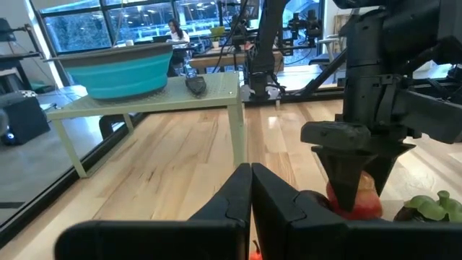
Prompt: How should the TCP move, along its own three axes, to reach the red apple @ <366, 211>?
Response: 13.3 centimetres right, 11.0 centimetres down, 10.9 centimetres forward

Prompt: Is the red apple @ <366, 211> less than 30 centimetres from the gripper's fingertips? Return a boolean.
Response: true

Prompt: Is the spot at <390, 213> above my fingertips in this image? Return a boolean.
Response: false

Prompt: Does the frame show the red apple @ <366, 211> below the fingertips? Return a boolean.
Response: true

